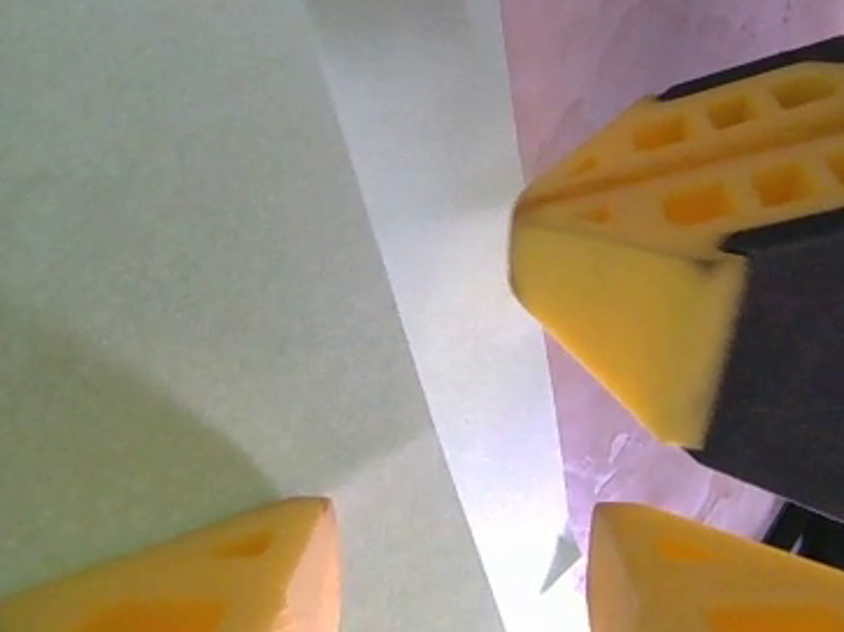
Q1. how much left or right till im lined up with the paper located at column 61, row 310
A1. 46 millimetres left

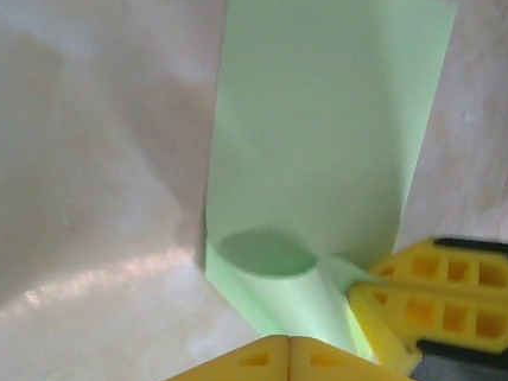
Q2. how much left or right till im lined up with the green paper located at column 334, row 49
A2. 14 millimetres right

